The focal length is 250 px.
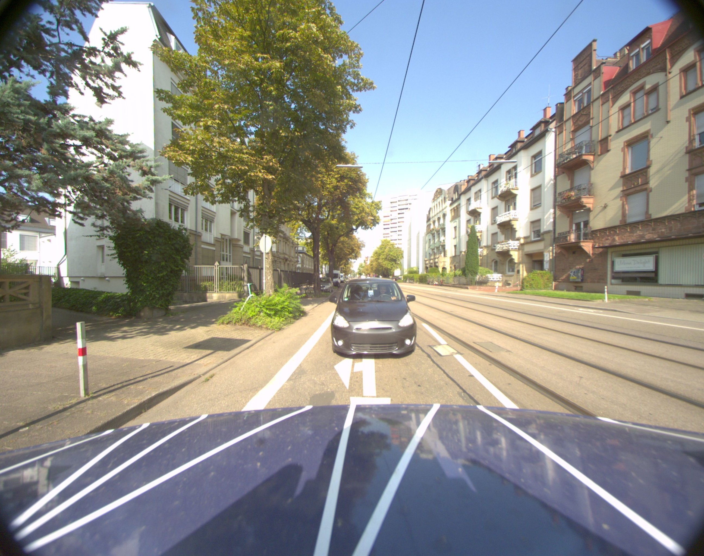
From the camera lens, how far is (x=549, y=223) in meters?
24.0

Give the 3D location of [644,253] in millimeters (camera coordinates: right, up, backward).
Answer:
(21001, 1939, -17815)

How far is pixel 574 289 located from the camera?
847 inches

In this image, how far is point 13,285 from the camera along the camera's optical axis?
475 cm

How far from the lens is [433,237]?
57.1 metres

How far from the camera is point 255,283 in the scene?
1743 centimetres

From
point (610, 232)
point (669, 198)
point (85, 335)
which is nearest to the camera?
point (85, 335)

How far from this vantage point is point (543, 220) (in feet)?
82.2

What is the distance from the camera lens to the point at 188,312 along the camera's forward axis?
10198 millimetres

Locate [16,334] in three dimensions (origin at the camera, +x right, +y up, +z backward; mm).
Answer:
(-6554, -1034, -4809)

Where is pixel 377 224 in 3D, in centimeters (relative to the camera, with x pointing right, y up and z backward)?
(327, 761, -3349)

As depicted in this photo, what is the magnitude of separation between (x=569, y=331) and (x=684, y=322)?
667 cm

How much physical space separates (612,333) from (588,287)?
1777cm

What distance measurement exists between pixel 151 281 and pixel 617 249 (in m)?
27.5

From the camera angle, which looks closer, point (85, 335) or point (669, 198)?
point (85, 335)

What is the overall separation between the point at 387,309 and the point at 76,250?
2999 centimetres

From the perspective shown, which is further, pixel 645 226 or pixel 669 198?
pixel 645 226

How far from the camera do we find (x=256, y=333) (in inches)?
286

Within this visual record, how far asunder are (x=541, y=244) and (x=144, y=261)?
101 ft

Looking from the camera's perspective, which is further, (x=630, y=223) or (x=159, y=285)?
(x=630, y=223)

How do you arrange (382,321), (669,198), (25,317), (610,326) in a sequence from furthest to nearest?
(669,198), (610,326), (25,317), (382,321)

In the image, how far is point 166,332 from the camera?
271 inches

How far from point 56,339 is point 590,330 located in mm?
14269
